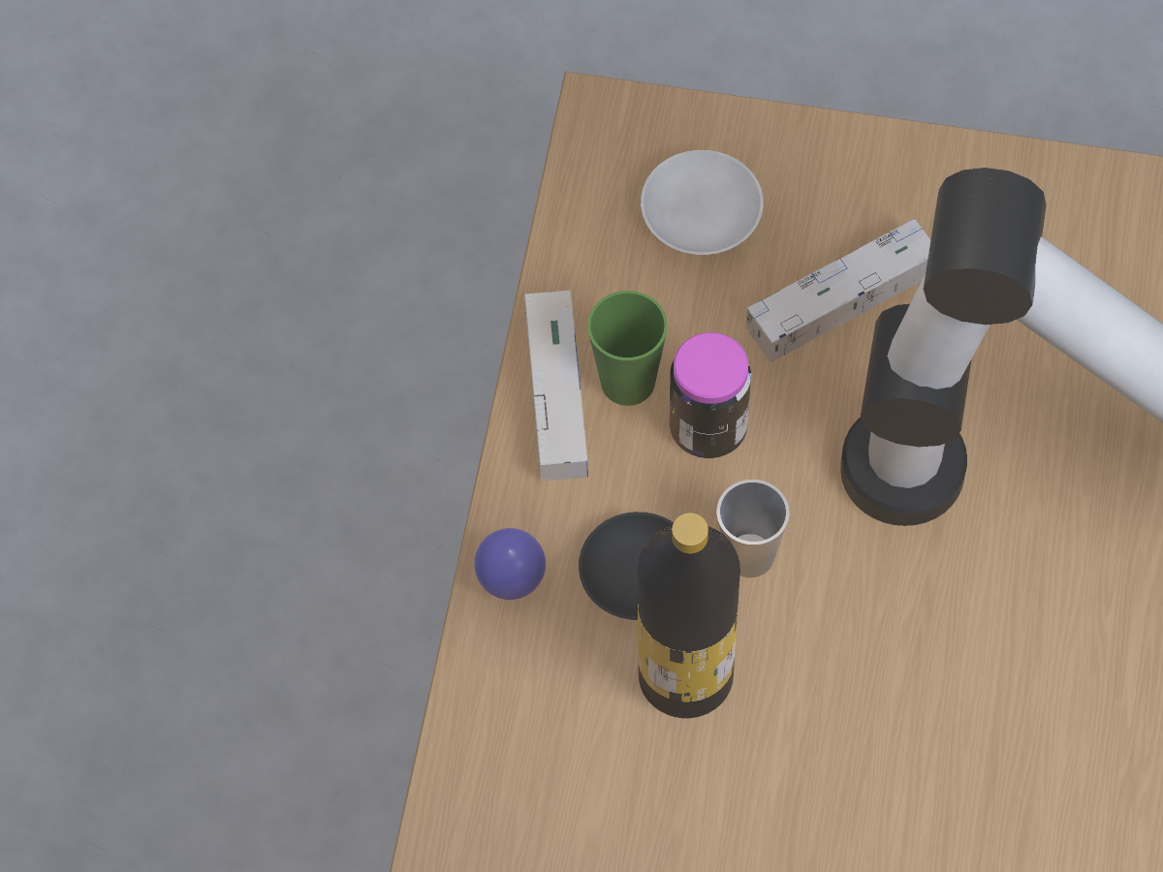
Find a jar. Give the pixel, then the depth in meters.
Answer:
[709,395], 2.887 meters

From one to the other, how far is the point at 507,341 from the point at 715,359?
0.252m

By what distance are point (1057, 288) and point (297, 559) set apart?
1.486 m

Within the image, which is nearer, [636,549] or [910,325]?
[910,325]

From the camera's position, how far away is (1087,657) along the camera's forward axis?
2.896 metres

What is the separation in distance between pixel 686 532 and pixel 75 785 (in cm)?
133.9

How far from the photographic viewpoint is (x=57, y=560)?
385.2cm

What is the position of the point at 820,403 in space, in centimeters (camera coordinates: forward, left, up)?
(302.1, -23.0, 3.1)

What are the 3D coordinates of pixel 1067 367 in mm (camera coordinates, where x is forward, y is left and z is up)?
(3035, -470, 66)

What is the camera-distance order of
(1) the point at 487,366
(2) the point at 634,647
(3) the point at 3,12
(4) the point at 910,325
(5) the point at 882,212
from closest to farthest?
1. (4) the point at 910,325
2. (2) the point at 634,647
3. (5) the point at 882,212
4. (1) the point at 487,366
5. (3) the point at 3,12

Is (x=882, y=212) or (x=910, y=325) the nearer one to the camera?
(x=910, y=325)

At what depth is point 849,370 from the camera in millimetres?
3037

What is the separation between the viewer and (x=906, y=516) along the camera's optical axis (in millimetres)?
2938

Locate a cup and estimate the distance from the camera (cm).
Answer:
[753,523], 293.9 cm

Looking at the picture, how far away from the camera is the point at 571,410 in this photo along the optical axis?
298.3cm

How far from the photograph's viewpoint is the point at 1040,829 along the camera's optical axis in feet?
9.252

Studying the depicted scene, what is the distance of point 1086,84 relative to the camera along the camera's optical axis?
4.142 metres

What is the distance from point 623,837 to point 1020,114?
1609 millimetres

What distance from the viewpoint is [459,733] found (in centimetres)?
287.2
